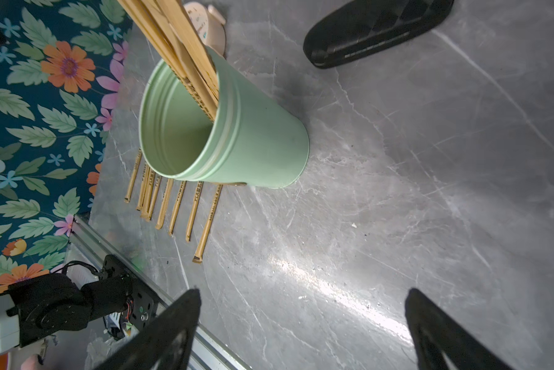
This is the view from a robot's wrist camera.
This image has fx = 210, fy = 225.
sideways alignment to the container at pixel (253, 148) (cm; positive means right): -4
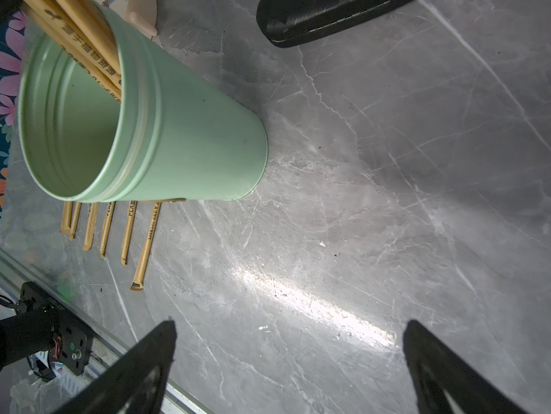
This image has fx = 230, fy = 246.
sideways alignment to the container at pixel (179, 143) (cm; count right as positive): -7
